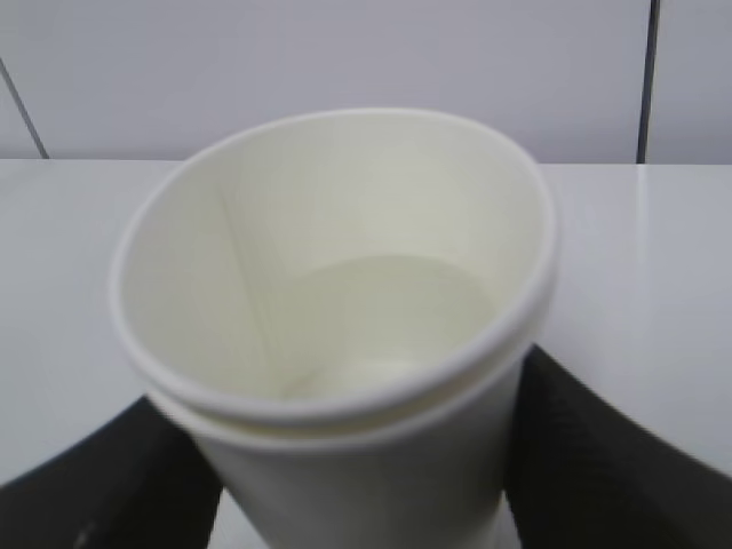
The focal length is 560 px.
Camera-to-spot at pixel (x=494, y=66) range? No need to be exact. about 271mm
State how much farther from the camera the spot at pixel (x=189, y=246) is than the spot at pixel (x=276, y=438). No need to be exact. about 36mm
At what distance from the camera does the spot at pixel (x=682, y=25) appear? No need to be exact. about 234mm
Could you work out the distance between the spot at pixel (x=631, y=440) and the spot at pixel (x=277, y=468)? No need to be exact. about 49mm
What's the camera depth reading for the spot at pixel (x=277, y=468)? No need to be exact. about 69mm
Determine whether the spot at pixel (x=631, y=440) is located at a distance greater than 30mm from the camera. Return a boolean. true
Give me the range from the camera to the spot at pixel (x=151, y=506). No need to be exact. about 74mm
